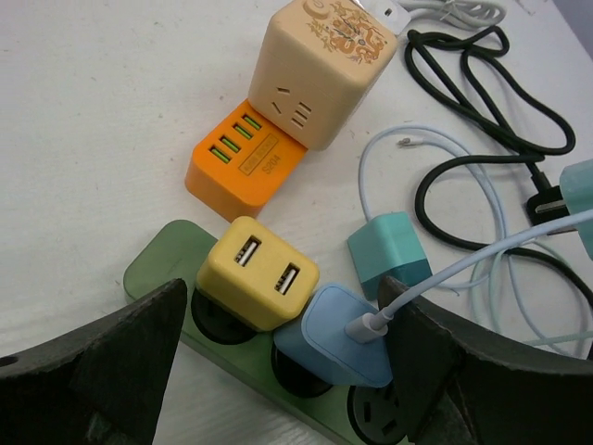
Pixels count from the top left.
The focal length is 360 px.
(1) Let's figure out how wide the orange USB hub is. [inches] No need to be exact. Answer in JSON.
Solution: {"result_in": 2}
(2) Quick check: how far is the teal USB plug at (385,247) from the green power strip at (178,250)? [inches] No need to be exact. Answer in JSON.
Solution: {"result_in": 4}
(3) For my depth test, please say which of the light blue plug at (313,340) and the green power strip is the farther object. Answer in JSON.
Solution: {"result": "green power strip"}
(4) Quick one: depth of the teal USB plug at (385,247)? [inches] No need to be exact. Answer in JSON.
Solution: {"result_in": 8}
